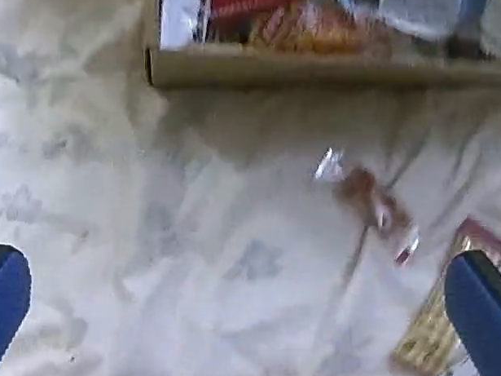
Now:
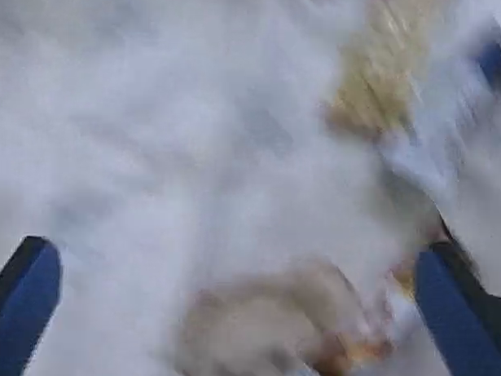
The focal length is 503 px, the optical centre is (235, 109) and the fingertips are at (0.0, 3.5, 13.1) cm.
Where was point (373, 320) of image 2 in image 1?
out of view
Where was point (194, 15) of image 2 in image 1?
[315, 269]
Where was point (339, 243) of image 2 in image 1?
out of view
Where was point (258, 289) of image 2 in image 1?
out of view
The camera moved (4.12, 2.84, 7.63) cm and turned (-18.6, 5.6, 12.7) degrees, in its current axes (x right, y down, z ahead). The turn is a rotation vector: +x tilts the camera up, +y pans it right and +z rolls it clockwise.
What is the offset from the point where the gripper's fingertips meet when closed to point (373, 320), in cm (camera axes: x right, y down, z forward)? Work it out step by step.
Match in image 1: out of view, so can't triangulate
Depth by eye ≈ 17.9 cm
Right of the camera ≈ 5.4 cm
Down from the camera ≈ 8.3 cm
From the fingertips = (right, down, depth) - fingertips = (5.4, 8.3, 17.9) - (0.0, 3.5, 13.1) = (5.4, 4.8, 4.8) cm
Between the fingers? no
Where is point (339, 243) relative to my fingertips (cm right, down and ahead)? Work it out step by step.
Match in image 1: out of view, so can't triangulate
Depth by eye ≈ 18.5 cm
Right of the camera ≈ 4.0 cm
Down from the camera ≈ 5.1 cm
From the fingertips = (right, down, depth) - fingertips = (4.0, 5.1, 18.5) - (0.0, 3.5, 13.1) = (4.0, 1.6, 5.4) cm
Between the fingers? no
